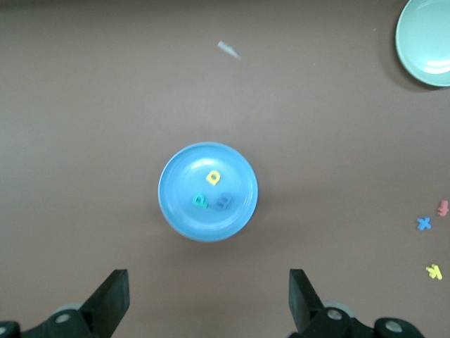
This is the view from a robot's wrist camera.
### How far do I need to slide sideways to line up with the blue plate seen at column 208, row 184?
Left by 29 mm.

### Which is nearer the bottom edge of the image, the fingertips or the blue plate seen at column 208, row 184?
The fingertips.

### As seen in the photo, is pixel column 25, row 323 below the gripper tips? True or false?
True.

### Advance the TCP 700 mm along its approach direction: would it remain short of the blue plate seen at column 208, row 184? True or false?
False.

